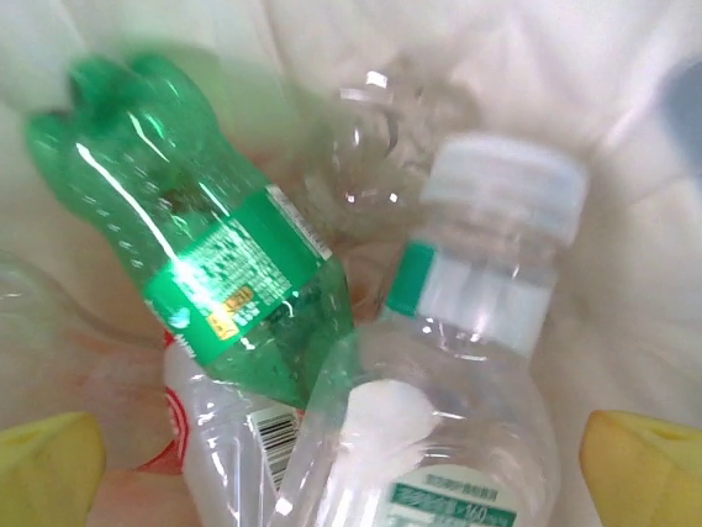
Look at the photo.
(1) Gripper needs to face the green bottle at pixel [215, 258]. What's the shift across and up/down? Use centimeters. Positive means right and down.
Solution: -3.9, -0.4
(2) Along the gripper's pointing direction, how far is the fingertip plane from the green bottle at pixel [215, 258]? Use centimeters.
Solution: 6.8
